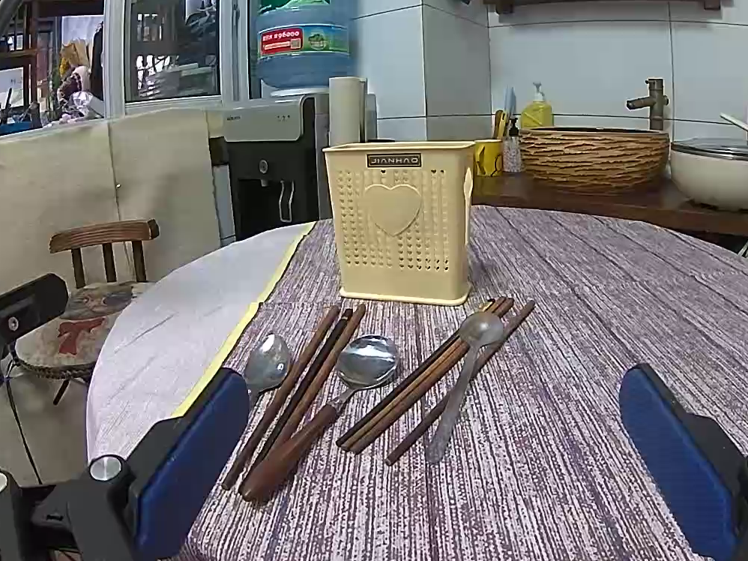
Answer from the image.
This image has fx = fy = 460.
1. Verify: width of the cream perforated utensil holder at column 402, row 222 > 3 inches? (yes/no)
yes
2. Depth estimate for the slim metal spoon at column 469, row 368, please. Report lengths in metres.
The camera is 0.332 metres from the slim metal spoon at column 469, row 368.
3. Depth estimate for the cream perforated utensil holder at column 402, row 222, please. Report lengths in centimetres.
Around 43.8 centimetres.
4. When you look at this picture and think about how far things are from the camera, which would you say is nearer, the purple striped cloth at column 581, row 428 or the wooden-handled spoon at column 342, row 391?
It's the purple striped cloth.
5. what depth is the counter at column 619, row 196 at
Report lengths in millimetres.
Roughly 953 millimetres from the viewpoint.
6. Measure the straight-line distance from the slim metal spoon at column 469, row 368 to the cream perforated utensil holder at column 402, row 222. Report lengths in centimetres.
Just about 16.3 centimetres.
